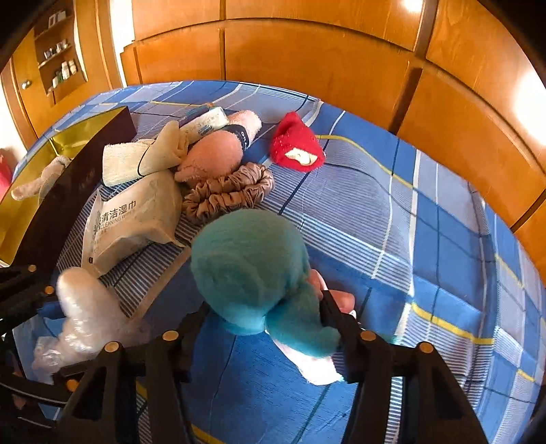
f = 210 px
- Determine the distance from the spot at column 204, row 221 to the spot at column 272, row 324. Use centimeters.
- Just about 10.4 cm.
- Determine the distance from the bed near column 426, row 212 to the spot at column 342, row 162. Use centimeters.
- Just about 12.0 cm.
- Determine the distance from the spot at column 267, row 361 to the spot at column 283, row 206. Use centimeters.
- Just about 12.3 cm.
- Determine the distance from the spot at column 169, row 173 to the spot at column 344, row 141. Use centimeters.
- Just about 20.0 cm.
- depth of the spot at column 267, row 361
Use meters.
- I'd estimate 0.117 m.
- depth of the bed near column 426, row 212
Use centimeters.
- Roughly 19.8 cm.
